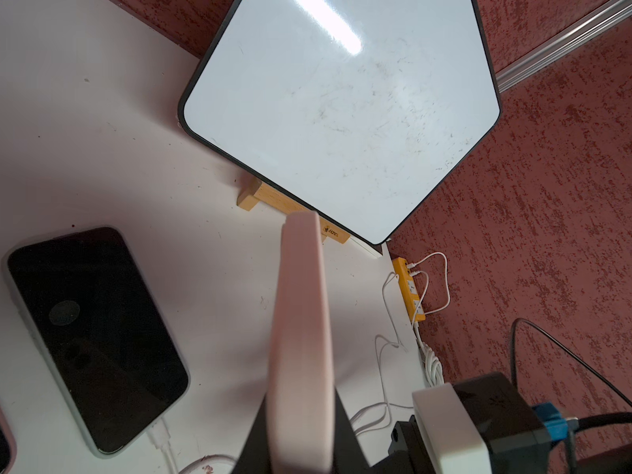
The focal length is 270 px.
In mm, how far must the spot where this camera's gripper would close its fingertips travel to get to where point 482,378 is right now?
100

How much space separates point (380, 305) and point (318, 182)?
12.94 inches

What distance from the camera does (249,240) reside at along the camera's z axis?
349 millimetres

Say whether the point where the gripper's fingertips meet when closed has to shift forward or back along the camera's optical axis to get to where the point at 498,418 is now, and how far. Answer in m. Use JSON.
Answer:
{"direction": "forward", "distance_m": 0.026}

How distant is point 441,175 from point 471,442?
44.3 cm

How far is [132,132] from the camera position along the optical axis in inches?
10.63

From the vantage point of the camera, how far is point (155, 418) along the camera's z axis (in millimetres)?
199

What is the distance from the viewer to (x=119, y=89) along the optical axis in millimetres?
273

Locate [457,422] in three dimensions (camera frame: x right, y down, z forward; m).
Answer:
(0.064, 0.079, 0.126)

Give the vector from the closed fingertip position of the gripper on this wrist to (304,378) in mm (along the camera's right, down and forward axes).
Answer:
(3, -24, -42)

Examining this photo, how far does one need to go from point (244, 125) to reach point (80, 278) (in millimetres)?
196

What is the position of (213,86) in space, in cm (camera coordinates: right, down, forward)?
(-9.9, -13.5, 24.8)

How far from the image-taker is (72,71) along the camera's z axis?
0.24 m

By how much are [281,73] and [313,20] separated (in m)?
0.05

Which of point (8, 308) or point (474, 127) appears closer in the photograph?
point (8, 308)

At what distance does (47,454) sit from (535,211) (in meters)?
0.82

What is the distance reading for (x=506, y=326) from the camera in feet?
2.06

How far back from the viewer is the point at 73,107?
0.760 feet

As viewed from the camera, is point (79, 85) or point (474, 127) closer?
point (79, 85)

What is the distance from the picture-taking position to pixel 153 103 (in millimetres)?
302

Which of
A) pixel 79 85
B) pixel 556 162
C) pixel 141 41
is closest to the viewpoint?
pixel 79 85

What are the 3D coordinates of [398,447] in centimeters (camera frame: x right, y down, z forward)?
(5.9, 14.4, 19.9)

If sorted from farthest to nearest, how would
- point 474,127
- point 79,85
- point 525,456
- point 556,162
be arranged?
point 556,162
point 474,127
point 79,85
point 525,456

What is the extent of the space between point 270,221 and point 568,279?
620mm

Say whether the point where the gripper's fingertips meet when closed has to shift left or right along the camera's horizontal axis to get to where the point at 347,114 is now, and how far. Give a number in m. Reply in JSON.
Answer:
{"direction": "right", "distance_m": 0.042}

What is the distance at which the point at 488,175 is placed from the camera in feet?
2.22

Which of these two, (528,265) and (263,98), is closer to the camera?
(263,98)
